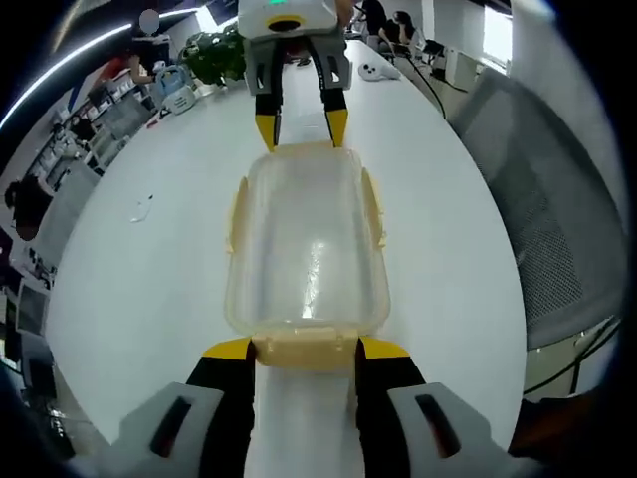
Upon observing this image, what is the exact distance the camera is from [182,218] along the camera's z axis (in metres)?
0.269

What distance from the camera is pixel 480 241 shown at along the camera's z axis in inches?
7.47

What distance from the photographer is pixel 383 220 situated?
22.1 cm

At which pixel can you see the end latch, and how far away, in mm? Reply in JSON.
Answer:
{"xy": [303, 351], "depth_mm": 106}

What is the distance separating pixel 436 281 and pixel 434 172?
0.159m

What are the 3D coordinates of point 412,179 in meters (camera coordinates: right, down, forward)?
(0.130, -0.080, 0.245)

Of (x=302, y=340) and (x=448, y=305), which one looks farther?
(x=448, y=305)

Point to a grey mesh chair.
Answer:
[556,229]

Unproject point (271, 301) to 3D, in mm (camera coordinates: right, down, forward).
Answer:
(-35, 51, 172)

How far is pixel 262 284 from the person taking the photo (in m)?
0.176

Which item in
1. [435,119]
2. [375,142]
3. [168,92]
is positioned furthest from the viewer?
[168,92]

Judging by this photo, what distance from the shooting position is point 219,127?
401 millimetres

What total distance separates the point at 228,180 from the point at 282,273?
191 mm

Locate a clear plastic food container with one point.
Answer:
(303, 239)

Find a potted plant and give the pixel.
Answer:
(214, 54)

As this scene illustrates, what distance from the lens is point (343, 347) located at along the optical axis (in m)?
0.106

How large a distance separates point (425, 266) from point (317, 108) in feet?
1.209

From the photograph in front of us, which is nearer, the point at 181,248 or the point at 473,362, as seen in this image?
the point at 473,362

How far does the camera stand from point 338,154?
205 millimetres

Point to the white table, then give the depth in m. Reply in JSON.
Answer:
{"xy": [448, 219], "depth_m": 0.210}

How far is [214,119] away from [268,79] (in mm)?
387

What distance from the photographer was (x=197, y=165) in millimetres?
332
